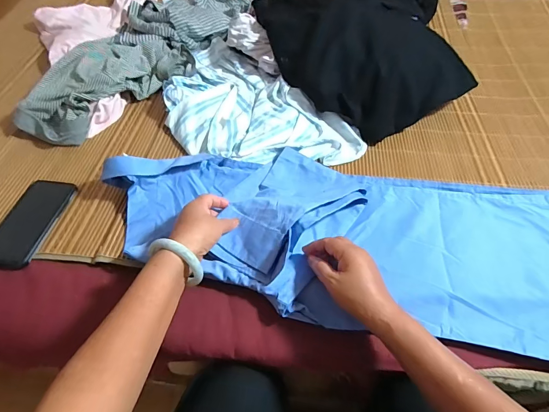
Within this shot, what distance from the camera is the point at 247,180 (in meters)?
0.594

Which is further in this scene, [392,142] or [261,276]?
[392,142]

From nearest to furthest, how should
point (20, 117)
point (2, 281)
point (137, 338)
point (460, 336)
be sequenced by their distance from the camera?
point (137, 338)
point (460, 336)
point (2, 281)
point (20, 117)

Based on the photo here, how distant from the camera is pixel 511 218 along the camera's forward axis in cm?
55.9

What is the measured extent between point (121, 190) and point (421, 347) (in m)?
0.507

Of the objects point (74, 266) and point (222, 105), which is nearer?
point (74, 266)

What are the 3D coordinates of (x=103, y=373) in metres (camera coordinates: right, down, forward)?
(-0.160, 0.156, 0.321)

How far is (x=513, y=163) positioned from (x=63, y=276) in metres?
0.795

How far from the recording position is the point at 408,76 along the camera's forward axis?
66.5cm

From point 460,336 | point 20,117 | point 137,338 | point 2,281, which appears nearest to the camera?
point 137,338

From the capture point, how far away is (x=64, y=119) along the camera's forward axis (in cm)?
64.5

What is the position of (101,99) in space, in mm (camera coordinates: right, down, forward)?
(-342, -211, 671)

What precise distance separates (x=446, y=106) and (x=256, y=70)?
434mm

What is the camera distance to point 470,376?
0.349 m

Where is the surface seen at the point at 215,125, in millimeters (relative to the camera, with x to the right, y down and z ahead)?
(-114, -154, 653)

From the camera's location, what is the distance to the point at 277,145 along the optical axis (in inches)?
25.12

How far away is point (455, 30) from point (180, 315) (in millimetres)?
1020

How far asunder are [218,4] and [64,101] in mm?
553

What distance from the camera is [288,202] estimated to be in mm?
505

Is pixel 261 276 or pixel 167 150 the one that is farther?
pixel 167 150

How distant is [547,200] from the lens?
58.0 cm

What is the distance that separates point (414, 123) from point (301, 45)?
0.278m

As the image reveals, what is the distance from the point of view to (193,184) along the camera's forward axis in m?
0.577
